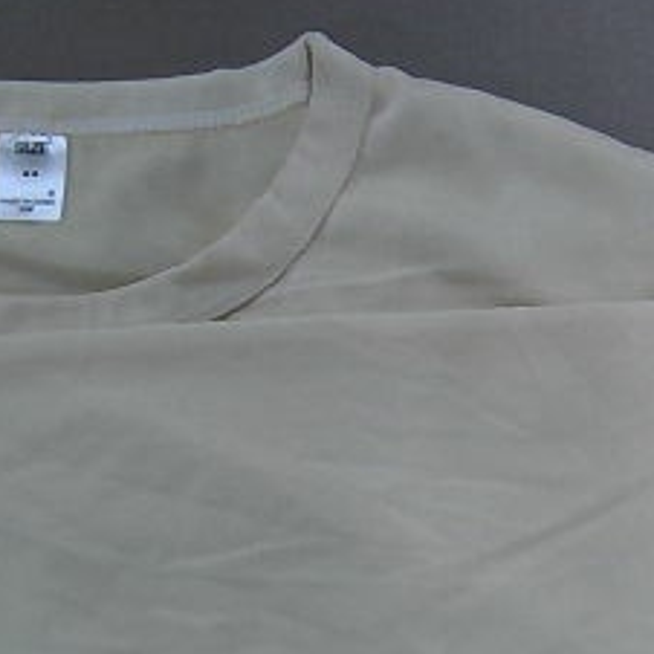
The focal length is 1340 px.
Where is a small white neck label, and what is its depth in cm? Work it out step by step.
Position in the image: (33, 157)
Opposite edges: (27, 134), (27, 221)
Size in the image = 221 − 134 = 87 px
True size ≈ 2.5 cm
Distance from the camera = focal length × true size ÷ size in the image = 1340 × 2.5 ÷ 87 = 38.5 cm
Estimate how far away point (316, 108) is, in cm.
37.6
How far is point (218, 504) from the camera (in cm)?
36.2
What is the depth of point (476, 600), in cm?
35.1
